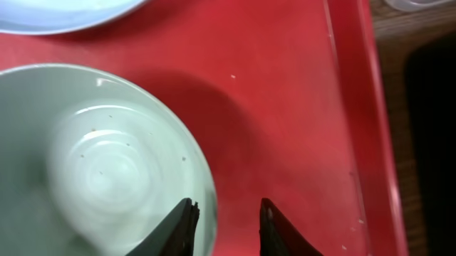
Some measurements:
Query: What's the lateral misalignment of the mint bowl at (93, 171) relative to the jaws in inches? A rough figure will do.
Result: Left: 3 inches.
Query: In which lateral direction, left or right, does the red tray at (299, 92) sit relative to the gripper?
Result: Right.
Query: What depth would a depth sensor at the camera report for the mint bowl at (93, 171) in inches? A rough figure will do.
Result: 5 inches.
